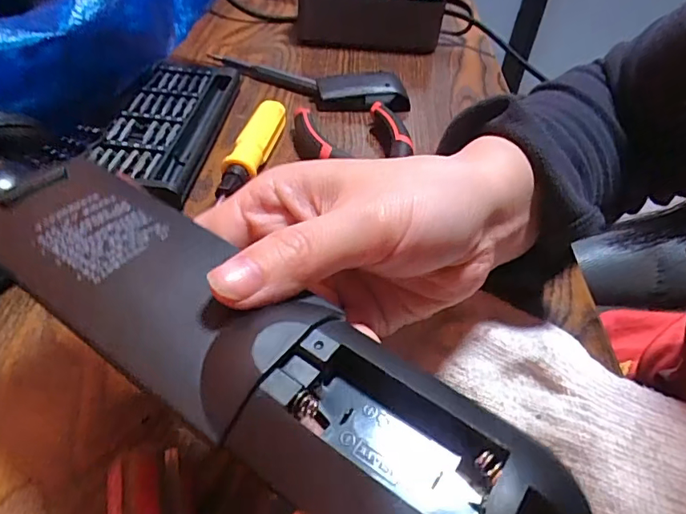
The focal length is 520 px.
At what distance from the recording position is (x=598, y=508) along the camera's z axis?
0.173 m

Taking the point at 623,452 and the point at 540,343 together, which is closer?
the point at 623,452

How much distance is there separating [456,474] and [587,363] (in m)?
0.126

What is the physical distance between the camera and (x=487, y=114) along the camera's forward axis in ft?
0.724

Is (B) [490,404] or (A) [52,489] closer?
(A) [52,489]

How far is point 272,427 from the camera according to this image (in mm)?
116

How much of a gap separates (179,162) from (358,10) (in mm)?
255

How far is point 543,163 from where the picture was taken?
0.675 feet

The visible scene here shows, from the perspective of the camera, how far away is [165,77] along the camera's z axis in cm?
36.6

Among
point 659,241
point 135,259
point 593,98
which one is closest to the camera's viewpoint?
point 135,259

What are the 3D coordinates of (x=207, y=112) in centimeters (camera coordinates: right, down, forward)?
(-8.9, -9.5, 34.1)

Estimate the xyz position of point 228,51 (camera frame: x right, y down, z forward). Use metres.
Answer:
(-0.096, -0.173, 0.435)

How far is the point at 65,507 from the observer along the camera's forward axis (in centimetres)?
16.9

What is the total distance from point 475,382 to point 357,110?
243 mm

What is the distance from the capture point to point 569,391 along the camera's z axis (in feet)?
0.680

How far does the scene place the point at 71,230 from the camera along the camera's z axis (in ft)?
0.519

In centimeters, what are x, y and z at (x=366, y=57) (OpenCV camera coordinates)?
(2.1, -17.7, 45.8)

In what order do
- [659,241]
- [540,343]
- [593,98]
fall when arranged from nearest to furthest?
[540,343] → [593,98] → [659,241]

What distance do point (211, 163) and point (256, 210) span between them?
15.1 centimetres

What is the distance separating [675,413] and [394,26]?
0.411m

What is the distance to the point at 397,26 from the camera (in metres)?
0.491

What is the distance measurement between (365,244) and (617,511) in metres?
0.124

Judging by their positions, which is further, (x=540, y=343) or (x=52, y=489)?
(x=540, y=343)
